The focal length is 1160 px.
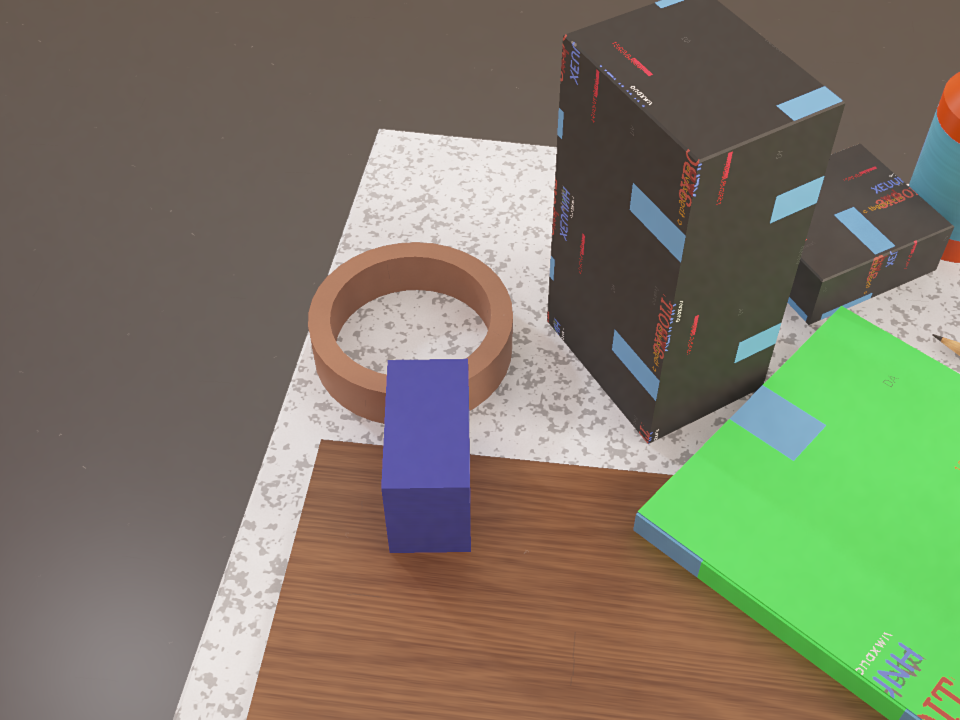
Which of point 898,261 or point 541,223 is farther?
point 541,223

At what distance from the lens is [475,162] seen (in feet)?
2.140

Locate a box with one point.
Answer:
(864, 237)

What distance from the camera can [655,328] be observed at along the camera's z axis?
1.558 ft

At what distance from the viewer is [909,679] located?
43.7 centimetres

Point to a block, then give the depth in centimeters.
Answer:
(427, 456), 46.1 centimeters

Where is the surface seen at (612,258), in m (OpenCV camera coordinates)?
(0.055, -0.042, 0.484)

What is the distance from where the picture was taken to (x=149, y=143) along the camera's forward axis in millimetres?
1735

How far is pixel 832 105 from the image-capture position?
0.418 metres

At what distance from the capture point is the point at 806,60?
185.7 centimetres

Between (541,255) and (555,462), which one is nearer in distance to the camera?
(555,462)

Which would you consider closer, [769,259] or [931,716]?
[931,716]

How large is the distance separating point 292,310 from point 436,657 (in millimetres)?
1098

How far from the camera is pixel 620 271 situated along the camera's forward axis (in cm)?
48.3

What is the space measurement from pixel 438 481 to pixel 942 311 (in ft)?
0.937

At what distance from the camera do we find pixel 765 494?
49.0 centimetres

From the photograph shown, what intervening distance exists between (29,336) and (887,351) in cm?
122.3

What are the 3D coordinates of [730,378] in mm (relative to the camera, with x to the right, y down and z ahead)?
(113, 8, 523)
